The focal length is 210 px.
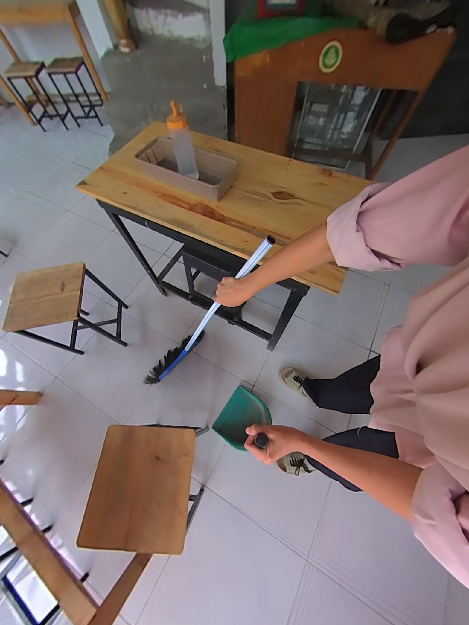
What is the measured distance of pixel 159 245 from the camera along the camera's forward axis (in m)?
1.509

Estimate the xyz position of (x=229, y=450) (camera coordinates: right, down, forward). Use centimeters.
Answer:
(-2.6, 72.6, 109.7)

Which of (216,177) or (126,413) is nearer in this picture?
(216,177)

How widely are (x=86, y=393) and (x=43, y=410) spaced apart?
0.263 m

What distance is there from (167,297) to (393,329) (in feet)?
3.965

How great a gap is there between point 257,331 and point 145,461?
2.325ft

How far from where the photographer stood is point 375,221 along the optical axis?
26.3 centimetres

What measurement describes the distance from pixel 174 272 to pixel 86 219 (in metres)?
0.968

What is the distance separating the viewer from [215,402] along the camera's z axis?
1.080 metres

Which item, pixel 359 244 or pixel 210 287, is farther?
pixel 210 287

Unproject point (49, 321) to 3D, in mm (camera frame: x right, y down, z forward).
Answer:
(-743, 35, 838)

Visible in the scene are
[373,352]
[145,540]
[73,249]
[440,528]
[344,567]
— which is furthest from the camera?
[73,249]

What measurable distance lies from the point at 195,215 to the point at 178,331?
0.905 meters

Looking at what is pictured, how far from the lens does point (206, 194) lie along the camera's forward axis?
73.4 cm

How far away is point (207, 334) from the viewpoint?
1211 millimetres

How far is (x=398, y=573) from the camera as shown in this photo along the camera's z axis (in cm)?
88.6

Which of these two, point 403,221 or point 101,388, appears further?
point 101,388

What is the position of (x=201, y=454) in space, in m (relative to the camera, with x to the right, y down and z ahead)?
(-0.164, 0.708, 1.040)

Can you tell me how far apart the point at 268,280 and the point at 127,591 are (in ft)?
3.056

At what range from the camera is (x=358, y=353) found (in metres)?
1.222

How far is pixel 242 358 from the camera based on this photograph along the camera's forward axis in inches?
47.10

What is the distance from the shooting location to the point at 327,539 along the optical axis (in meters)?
0.932

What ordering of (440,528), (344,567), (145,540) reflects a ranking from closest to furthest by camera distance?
(440,528) → (145,540) → (344,567)
